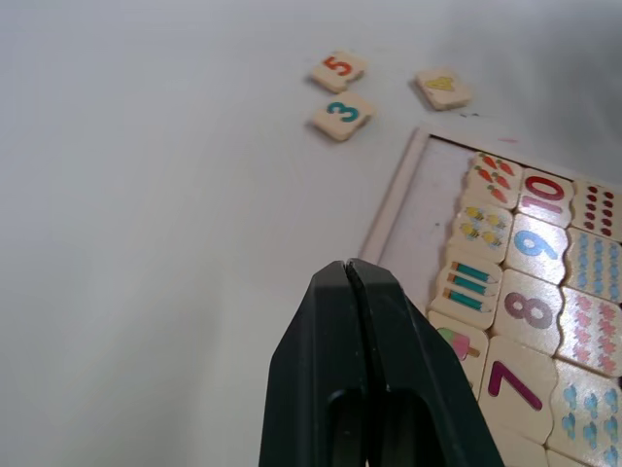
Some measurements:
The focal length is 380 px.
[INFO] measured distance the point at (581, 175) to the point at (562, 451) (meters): 0.156
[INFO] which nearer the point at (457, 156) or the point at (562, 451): point at (562, 451)
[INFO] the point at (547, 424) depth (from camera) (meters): 0.146
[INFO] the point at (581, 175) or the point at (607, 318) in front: point at (607, 318)
